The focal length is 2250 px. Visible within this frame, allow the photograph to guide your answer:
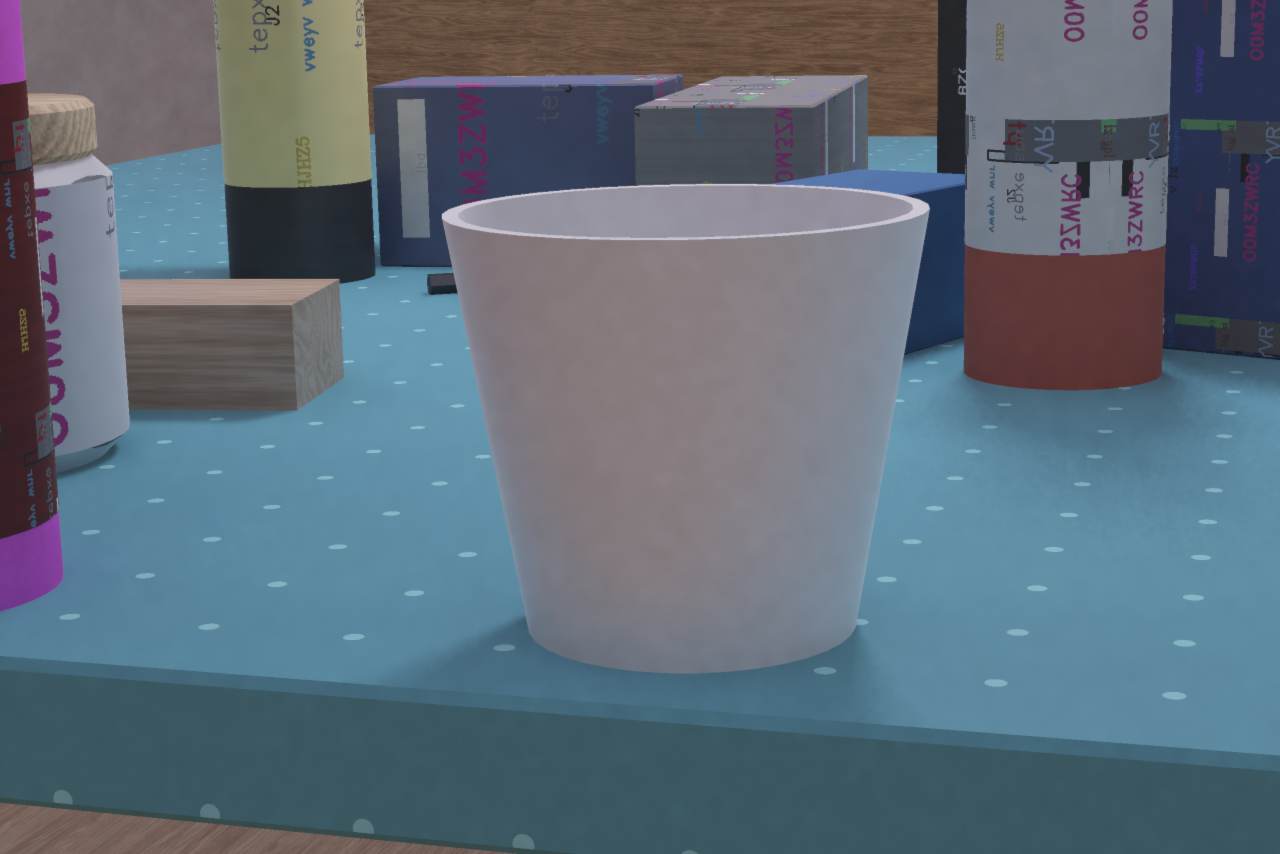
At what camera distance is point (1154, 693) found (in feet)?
1.293

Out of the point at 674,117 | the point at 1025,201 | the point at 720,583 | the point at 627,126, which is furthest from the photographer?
the point at 627,126

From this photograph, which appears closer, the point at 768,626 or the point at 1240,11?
the point at 768,626

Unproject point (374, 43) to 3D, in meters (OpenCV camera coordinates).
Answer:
(-0.574, -0.830, 4.859)

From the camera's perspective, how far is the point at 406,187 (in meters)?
0.947

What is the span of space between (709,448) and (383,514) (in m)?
0.157

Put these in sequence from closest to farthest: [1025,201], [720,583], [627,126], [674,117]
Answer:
[720,583], [1025,201], [674,117], [627,126]

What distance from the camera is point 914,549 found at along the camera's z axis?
491 mm

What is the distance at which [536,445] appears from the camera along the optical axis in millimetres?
406

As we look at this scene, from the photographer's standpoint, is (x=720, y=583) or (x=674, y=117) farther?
(x=674, y=117)

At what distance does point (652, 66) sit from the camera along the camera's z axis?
436.6 centimetres

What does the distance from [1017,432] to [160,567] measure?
23.9 cm

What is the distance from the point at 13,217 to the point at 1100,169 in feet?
1.071

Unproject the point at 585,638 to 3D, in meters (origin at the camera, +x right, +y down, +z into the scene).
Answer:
(-0.010, 0.039, 0.415)

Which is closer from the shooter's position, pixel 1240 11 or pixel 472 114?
pixel 1240 11

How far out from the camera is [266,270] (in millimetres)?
903

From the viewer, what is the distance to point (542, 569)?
418 mm

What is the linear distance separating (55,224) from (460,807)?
231mm

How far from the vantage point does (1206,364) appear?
0.698 metres

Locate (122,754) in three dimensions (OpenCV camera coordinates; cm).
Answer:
(-9.8, 6.2, 42.4)

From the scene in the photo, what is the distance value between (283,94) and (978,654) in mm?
540

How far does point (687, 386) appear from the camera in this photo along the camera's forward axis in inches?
15.34

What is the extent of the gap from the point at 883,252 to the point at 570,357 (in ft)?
0.192
